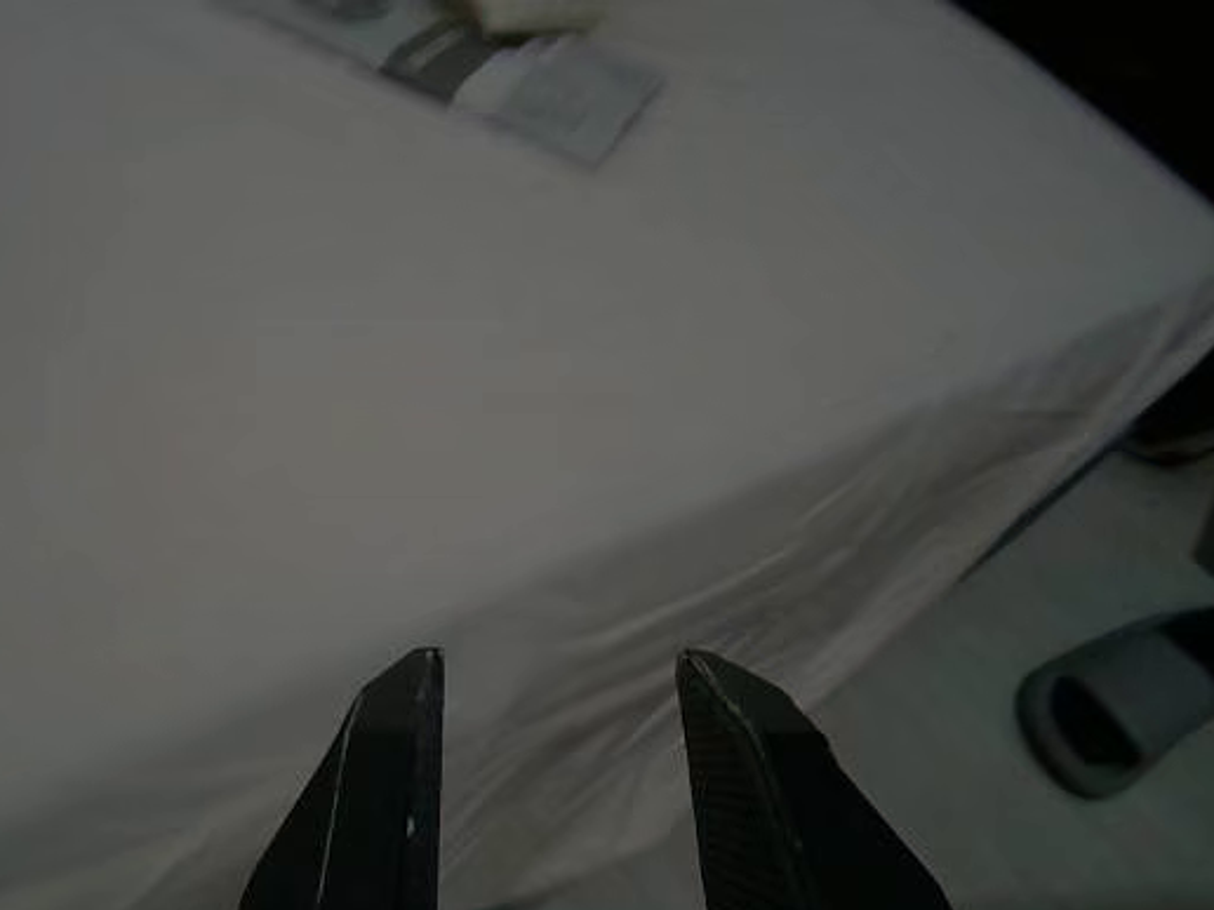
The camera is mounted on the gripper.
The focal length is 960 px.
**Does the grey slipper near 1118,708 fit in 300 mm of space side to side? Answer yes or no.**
yes

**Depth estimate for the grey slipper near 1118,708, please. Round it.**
approximately 84 cm

